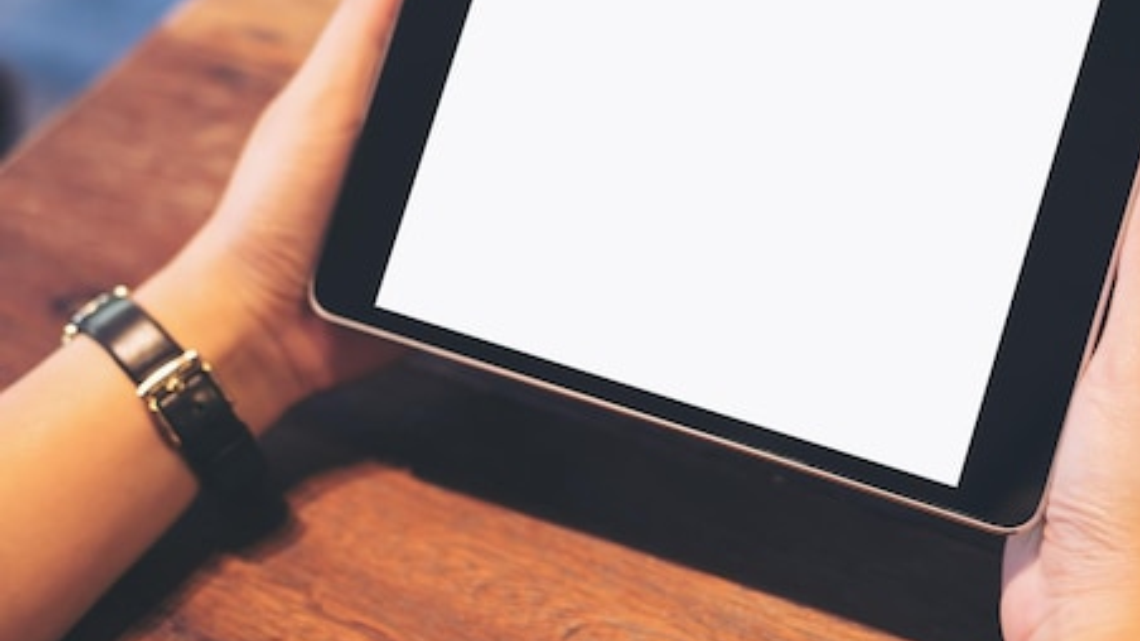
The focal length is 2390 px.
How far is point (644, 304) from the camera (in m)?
0.664
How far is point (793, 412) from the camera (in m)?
0.646
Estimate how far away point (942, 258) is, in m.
0.642
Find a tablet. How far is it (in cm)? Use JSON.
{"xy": [752, 165], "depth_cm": 66.4}
